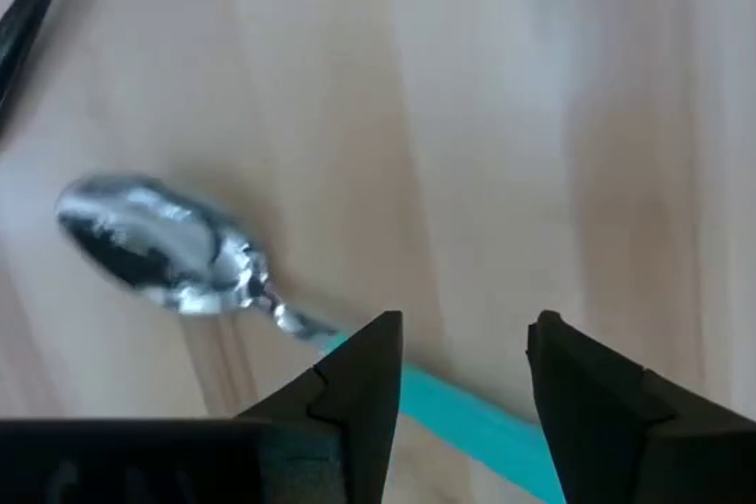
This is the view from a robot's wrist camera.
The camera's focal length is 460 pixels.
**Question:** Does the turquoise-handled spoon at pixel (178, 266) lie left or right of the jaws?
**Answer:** Should be left.

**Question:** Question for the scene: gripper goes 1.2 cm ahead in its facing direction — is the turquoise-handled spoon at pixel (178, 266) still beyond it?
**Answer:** yes

